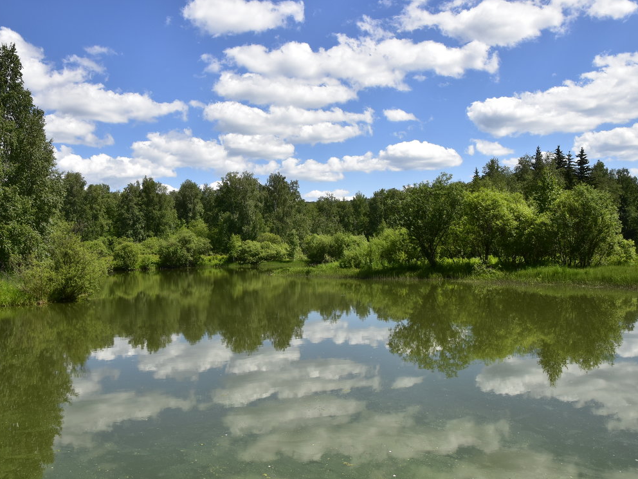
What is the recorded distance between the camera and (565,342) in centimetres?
1198

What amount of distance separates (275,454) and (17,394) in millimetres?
5874

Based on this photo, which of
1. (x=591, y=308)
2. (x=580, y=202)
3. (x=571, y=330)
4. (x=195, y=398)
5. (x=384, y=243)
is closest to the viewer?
(x=195, y=398)

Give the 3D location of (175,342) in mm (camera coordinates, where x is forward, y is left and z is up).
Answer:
(13198, 4273, -3068)

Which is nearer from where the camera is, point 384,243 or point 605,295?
point 605,295

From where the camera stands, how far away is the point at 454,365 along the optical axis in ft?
33.3

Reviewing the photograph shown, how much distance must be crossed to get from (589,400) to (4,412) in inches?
395

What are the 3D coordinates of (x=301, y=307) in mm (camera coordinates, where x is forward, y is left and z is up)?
(20529, 820, -3108)

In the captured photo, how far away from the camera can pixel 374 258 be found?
38.6 meters

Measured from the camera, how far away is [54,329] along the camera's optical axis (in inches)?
596

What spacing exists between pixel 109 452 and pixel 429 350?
7.95m

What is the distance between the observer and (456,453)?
5.83 meters

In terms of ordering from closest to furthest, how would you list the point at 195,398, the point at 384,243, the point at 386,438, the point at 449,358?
the point at 386,438
the point at 195,398
the point at 449,358
the point at 384,243

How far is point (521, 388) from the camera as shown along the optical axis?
27.8 ft

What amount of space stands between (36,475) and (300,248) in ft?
171

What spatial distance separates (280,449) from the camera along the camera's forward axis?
602 centimetres

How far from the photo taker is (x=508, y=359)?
10511 millimetres

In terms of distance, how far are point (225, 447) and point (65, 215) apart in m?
66.6

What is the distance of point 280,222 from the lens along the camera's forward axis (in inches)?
2732

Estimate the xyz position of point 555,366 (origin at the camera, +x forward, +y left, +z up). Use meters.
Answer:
(9.90, -5.14, -2.75)

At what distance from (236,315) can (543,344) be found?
11.1m

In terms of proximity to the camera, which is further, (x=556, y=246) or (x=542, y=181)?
(x=542, y=181)

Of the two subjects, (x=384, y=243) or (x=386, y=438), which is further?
(x=384, y=243)
